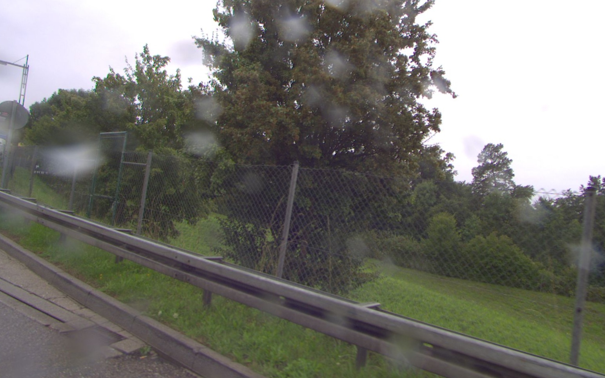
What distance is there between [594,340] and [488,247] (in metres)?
12.1

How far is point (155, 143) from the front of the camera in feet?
65.2

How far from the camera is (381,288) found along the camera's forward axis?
106 ft

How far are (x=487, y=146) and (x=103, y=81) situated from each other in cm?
6002

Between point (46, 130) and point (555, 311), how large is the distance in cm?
5369

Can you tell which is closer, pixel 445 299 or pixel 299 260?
pixel 299 260

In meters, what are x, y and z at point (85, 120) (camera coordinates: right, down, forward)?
(-10.43, -3.14, 19.21)

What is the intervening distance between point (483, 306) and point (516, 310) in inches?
127

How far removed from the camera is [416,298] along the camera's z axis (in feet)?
101

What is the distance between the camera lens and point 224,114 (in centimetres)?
865

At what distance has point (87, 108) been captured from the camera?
19.0 meters

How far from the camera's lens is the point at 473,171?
6547 cm

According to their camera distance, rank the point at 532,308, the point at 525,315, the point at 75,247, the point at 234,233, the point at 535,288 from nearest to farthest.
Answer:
the point at 75,247, the point at 234,233, the point at 525,315, the point at 532,308, the point at 535,288

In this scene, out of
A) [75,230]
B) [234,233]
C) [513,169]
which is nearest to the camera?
[75,230]

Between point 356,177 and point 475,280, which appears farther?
point 475,280

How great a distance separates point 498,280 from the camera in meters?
36.8

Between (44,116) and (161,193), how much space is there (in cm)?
3427

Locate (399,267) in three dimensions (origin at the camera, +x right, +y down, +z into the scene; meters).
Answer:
(10.72, 8.28, 41.90)

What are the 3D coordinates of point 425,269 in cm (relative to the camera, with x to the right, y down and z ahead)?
(1333, 834, 4113)

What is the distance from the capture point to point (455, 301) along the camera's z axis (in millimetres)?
30495

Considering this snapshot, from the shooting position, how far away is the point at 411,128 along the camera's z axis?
9.59 meters

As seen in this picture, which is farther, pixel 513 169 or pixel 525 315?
pixel 513 169

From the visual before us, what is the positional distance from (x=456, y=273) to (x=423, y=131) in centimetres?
3439
